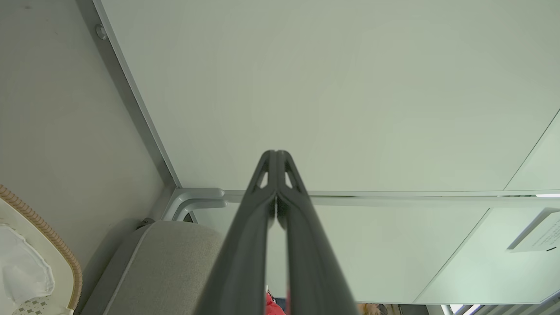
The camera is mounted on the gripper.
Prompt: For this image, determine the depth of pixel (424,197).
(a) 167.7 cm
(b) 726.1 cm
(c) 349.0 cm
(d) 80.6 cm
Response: d

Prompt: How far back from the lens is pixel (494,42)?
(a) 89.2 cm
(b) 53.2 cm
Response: b

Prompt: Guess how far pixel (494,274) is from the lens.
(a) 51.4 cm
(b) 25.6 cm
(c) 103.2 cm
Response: c

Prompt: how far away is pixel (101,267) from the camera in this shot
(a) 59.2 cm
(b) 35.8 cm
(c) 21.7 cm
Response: a

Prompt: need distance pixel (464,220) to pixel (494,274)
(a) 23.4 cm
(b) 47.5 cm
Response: b

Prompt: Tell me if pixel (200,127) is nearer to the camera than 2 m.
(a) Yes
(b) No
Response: a

